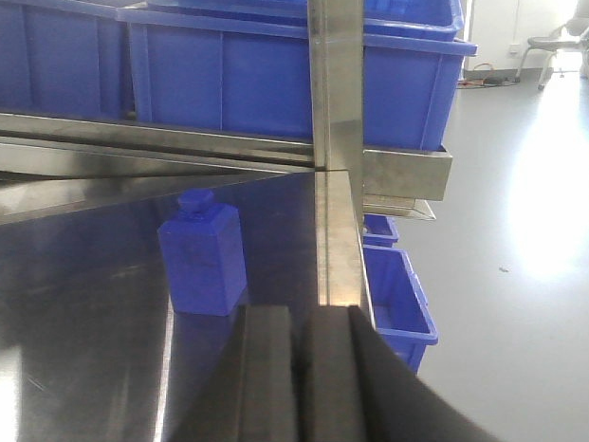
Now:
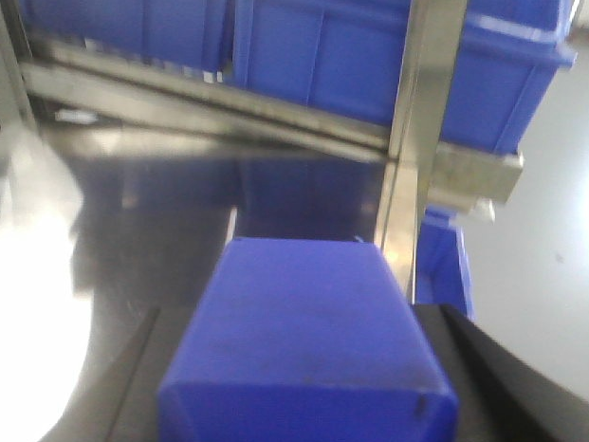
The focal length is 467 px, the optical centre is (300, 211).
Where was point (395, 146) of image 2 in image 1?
[320, 156]
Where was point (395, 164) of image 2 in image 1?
[324, 172]
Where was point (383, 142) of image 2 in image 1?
[308, 158]
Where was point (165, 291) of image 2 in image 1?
[65, 344]
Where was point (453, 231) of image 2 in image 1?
[398, 252]
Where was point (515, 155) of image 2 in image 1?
[442, 149]
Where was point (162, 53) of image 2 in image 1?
[56, 104]
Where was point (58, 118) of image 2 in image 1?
out of view
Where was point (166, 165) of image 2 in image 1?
[67, 213]
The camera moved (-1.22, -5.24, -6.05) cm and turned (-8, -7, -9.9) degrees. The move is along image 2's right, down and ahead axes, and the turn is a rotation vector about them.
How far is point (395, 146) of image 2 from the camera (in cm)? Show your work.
Match in image 1: (320, 156)
Lens distortion: small
With the camera's turn undone = (320, 156) rotated by (8, 7, 9.9) degrees = (394, 97)
Shift in y = 97 − 146 = -49 px
Pixels from centre = 97 − 211 = -114 px
Depth = (focal length × move down − pixels from centre × move ahead) / shift = (467 × (-5.24) − (-114) × (-6.05)) / (-49) = (-2447.08 − 689.7) / (-49) = -3136.78 / (-49) = 64.0 cm
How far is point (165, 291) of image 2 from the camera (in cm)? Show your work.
Match in image 1: (65, 344)
Lens distortion: small
With the camera's turn undone = (65, 344) rotated by (8, 7, 9.9) degrees = (125, 237)
Shift in y = 237 − 291 = -54 px
Pixels from centre = 237 − 211 = 26 px
Depth = (focal length × move down − pixels from centre × move ahead) / shift = (467 × (-5.24) − 26 × (-6.05)) / (-54) = (-2447.08 − (-157.3)) / (-54) = -2289.78 / (-54) = 42.4 cm
